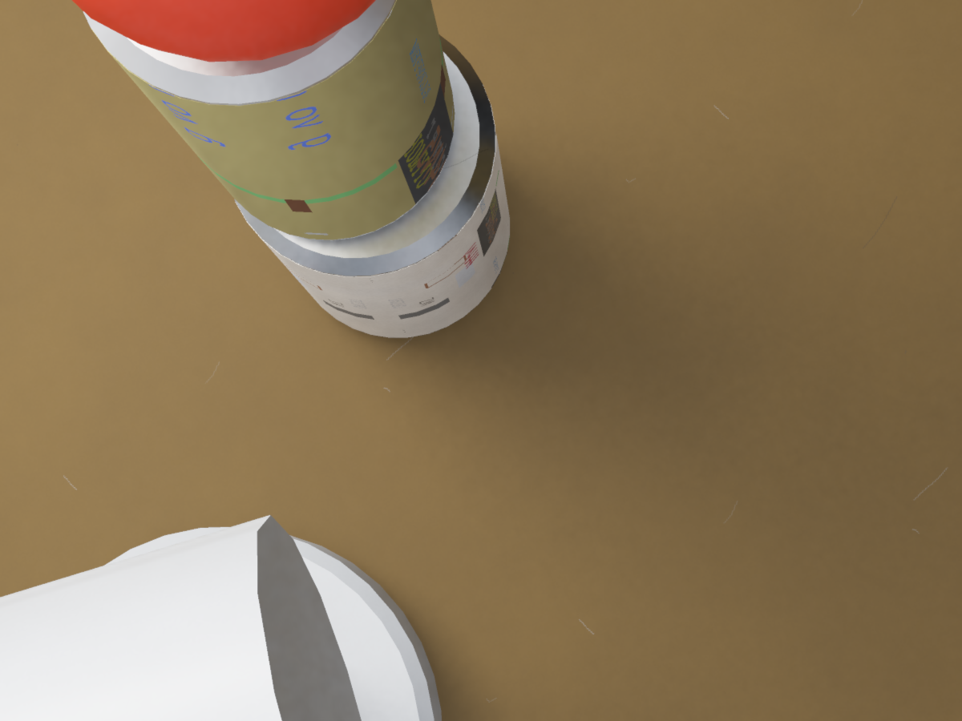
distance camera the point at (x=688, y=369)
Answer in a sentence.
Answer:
It's roughly 50.2 centimetres from the lens.
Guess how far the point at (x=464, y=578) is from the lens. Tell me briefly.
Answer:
Approximately 49.6 centimetres.
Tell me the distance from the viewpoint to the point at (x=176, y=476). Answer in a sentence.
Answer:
The depth is 50.6 centimetres.
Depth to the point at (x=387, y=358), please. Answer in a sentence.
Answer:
I'd say 50.8 centimetres.
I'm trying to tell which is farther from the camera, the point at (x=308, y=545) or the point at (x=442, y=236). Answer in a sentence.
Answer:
It's the point at (x=308, y=545).
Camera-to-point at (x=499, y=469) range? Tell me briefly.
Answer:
50.1 centimetres, roughly.
